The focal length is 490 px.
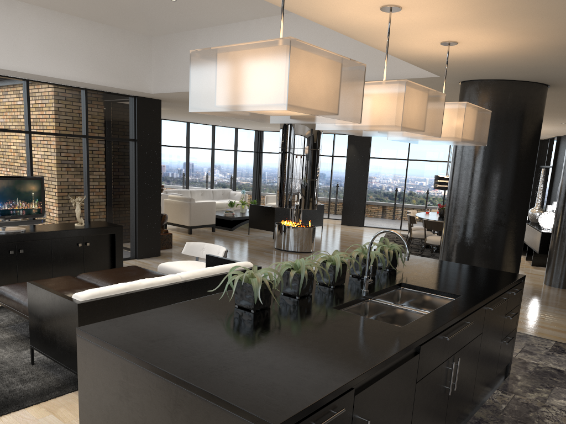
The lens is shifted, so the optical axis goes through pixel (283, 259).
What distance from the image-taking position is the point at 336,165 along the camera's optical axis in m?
15.7

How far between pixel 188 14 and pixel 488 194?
4.41 m

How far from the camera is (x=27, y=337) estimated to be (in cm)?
477

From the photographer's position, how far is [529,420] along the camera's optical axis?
3312 mm

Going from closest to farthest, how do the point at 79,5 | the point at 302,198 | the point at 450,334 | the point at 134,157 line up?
1. the point at 450,334
2. the point at 79,5
3. the point at 134,157
4. the point at 302,198

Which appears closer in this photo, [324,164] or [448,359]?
[448,359]

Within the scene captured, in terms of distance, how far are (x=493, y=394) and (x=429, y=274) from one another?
3.34ft

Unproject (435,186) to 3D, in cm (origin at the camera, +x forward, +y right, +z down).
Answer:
(1022, 320, -151)

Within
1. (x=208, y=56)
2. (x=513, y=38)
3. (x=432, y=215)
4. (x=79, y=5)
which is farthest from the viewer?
(x=432, y=215)

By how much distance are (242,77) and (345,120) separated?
19.1 inches

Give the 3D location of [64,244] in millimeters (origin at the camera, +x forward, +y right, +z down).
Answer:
(6810, -3051, -194)

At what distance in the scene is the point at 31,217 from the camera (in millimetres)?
6604

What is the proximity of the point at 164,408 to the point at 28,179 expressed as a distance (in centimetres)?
573

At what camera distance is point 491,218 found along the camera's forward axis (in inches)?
197

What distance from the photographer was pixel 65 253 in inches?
269

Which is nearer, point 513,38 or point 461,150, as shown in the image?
point 513,38

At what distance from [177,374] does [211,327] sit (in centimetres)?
53

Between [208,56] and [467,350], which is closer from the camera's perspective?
[208,56]

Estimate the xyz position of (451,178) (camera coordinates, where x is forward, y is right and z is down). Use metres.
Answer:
(5.15, 1.77, -0.85)

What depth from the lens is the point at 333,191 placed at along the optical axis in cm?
1591

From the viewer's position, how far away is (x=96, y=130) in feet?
25.0

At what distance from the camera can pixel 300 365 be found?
1937mm

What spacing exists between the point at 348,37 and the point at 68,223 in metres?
4.78
